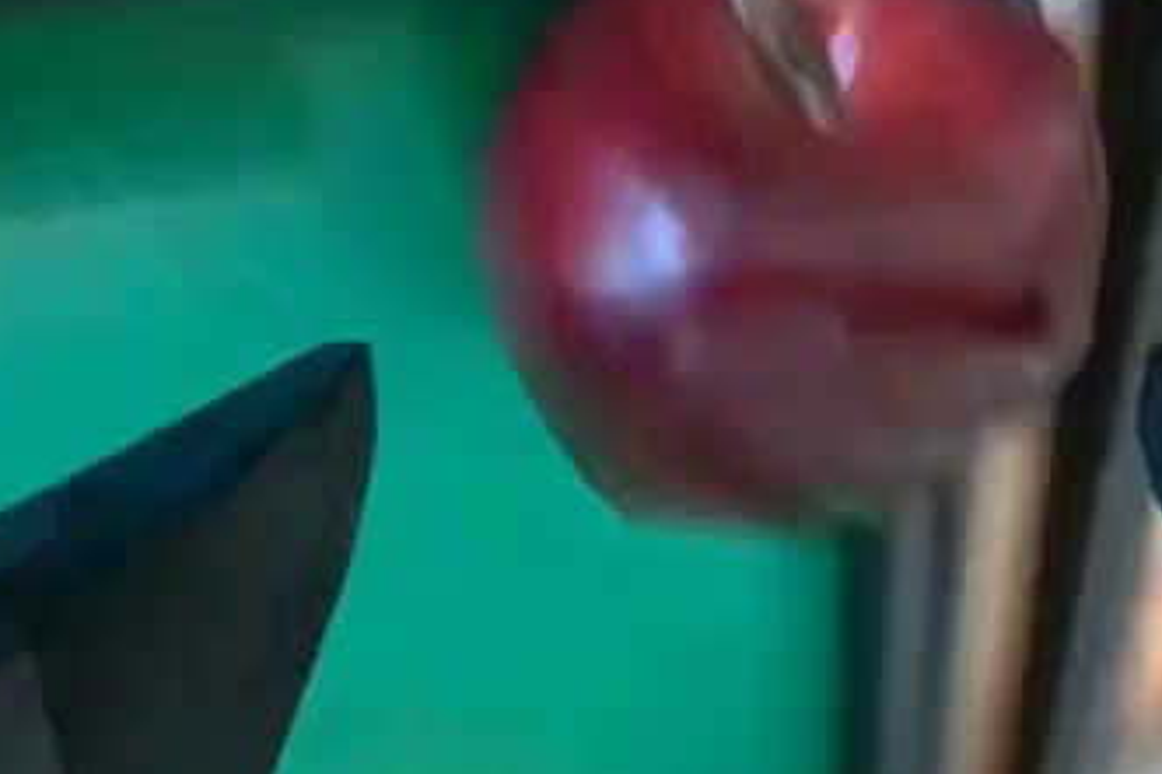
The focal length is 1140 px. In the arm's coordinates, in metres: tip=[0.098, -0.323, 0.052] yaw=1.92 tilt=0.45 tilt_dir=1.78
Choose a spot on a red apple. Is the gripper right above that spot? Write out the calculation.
Red apple: at (789, 218)
Going straight down, the gripper lands at: (751, 367)
Error right in the image: about 0.005 m
Error up in the image: about 0.015 m
Image right, in the arm's axes = (cos(yaw), sin(yaw)) = (cos(1.92), sin(1.92)) = (-0.342, 0.940)
Image up, in the arm's axes = (-sin(yaw), cos(yaw)) = (-0.940, -0.342)
Move = error right * image right + error up * image up = 0.005 * (-0.342, 0.940) + 0.015 * (-0.940, -0.342) = (-0.016, 0.000) m
Target = tip + move = (0.098, -0.323) + (-0.016, 0.000) = (0.082, -0.323) m
Distance to move = sqrt((-0.016)^2 + 0.000^2) = 0.016 m
Lined up (within 0.02 m)? 0.016 < 0.02, so yes
